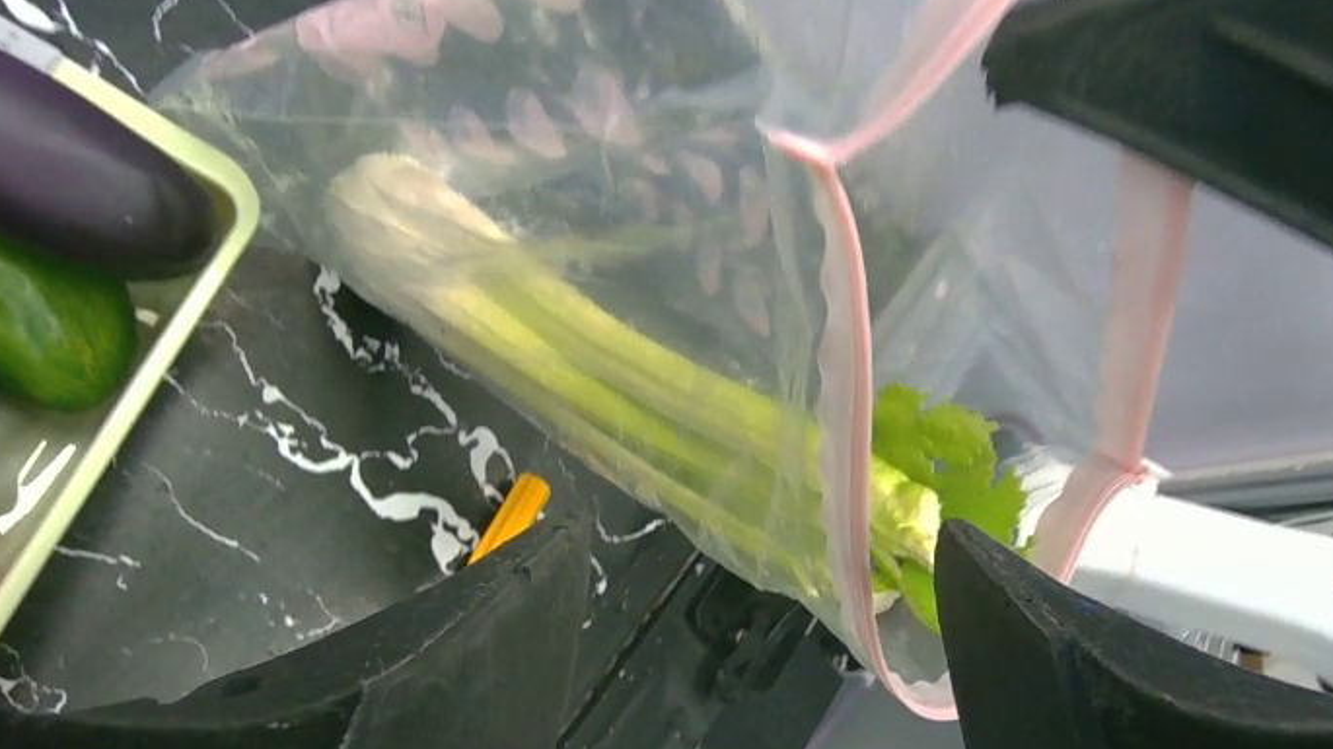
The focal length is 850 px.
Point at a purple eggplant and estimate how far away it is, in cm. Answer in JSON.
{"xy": [78, 191], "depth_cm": 23.7}
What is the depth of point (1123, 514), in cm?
39.2
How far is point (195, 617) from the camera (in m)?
0.318
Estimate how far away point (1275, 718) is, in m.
0.061
